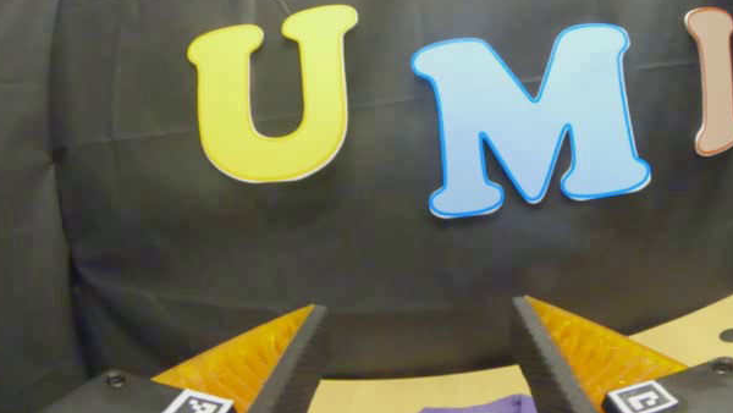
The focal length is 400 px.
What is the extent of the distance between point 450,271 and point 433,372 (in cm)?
27.4

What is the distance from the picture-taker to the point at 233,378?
0.100 m

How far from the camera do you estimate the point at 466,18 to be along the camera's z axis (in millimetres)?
597

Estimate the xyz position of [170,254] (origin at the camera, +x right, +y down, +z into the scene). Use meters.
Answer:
(-0.444, 0.142, 0.809)

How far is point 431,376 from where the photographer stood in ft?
2.470

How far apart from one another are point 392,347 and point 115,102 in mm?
885

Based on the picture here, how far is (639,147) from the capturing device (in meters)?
0.592

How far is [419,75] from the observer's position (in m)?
0.631

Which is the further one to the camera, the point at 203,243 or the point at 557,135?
the point at 203,243

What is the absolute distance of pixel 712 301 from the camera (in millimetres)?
648

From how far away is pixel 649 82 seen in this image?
559 mm

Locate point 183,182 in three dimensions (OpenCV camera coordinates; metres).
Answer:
(-0.388, -0.041, 0.766)

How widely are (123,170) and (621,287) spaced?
1.123m

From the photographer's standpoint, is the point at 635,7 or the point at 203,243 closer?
the point at 635,7

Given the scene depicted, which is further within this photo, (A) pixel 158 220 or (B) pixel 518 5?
(A) pixel 158 220

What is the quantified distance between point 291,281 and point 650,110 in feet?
2.607

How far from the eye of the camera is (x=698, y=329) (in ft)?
1.959

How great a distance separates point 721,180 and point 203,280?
3.778 feet

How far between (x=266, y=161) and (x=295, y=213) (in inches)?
4.79

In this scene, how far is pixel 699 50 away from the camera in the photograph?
0.517 meters

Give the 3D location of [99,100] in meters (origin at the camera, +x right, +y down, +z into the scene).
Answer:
(-0.693, -0.257, 0.795)
